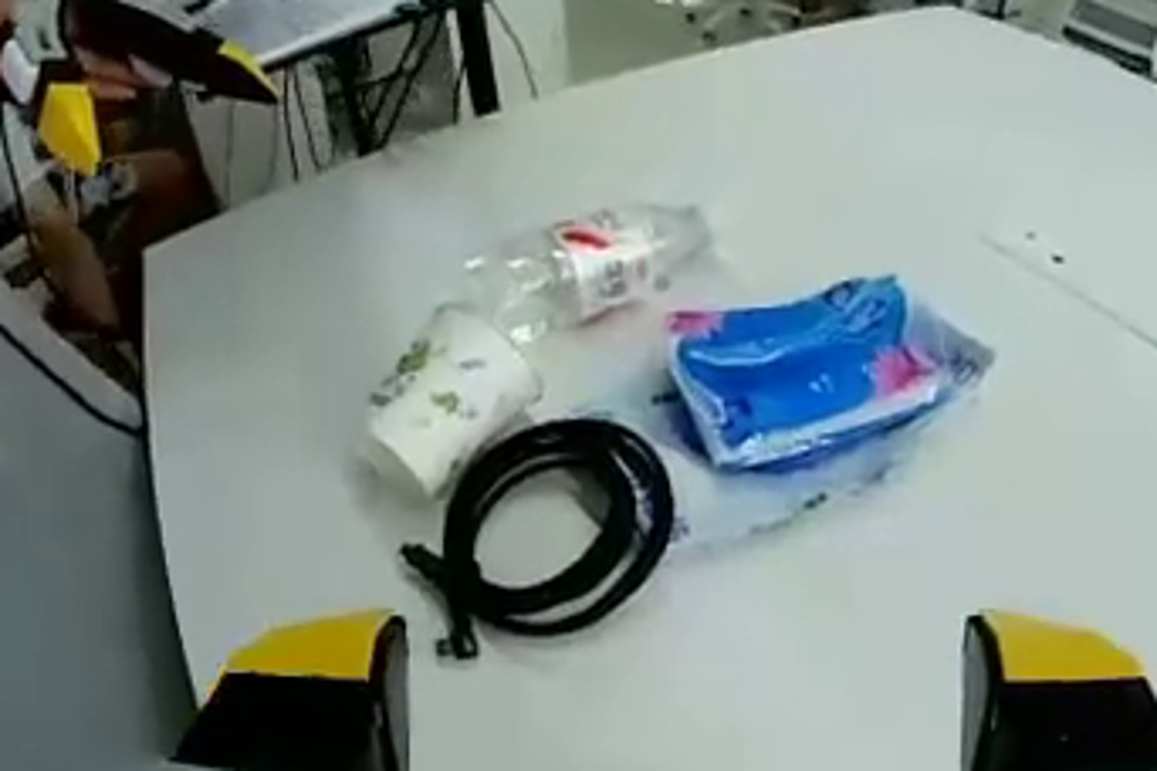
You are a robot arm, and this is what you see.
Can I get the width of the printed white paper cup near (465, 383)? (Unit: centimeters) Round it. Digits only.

5

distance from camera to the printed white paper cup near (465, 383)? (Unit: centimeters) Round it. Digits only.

32

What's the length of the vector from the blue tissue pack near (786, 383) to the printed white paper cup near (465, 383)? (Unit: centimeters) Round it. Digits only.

16

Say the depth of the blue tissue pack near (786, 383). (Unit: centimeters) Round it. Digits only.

35

